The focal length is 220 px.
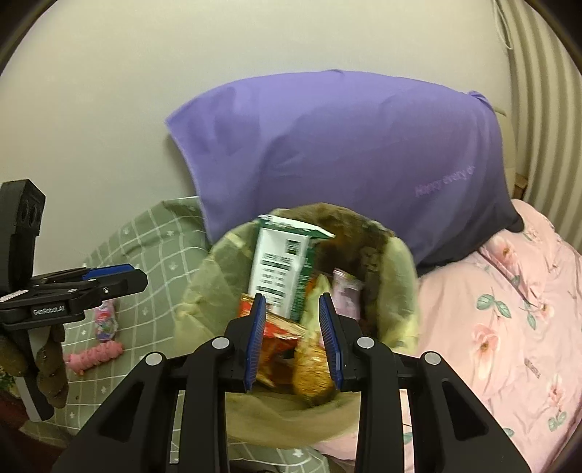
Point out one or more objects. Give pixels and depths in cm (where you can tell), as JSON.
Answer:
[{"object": "bed", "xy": [509, 328]}, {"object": "carton", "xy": [280, 269], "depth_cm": 22.8}, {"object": "trash bag", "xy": [291, 411], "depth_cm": 11.4}, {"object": "pillow", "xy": [345, 164], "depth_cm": 36.2}, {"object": "wall", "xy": [182, 55]}]

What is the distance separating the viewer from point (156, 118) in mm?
330

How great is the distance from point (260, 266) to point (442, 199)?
0.50 metres

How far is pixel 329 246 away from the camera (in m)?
0.25

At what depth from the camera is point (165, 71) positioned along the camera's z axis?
28.2 cm

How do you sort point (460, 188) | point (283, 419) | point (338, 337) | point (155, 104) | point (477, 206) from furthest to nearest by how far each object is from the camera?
point (477, 206)
point (460, 188)
point (155, 104)
point (283, 419)
point (338, 337)

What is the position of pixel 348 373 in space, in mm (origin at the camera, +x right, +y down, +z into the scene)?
(20, 44, 66)

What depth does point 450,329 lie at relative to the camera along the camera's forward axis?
0.37 m

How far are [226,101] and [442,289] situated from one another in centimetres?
61.1

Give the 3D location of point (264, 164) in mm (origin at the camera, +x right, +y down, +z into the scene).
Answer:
(-40, -122, 325)

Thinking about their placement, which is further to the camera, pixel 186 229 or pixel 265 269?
pixel 186 229

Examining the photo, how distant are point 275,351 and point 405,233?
1.381 ft

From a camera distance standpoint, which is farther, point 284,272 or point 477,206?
point 477,206

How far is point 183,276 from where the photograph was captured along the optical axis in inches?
13.79

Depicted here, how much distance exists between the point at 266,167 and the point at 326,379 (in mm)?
292

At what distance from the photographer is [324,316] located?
0.10 metres

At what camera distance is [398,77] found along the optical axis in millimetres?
421

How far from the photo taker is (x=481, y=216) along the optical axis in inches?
22.66
